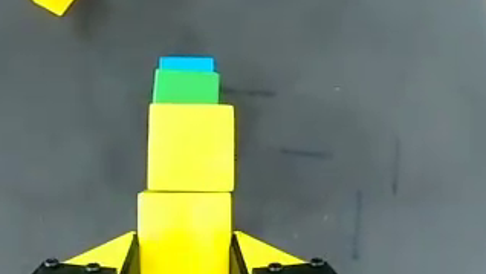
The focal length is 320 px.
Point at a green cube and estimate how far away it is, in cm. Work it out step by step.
Pixel: (178, 88)
Edge pixels: (155, 86), (219, 86)
Span in the image = 219 - 155 = 64 px
Actual span ≈ 2.8 cm
Depth = focal length · actual span / span in the image = 320 · 2.8 / 64 = 14.0 cm
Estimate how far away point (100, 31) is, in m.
0.209
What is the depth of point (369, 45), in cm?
21.7
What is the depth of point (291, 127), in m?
0.203
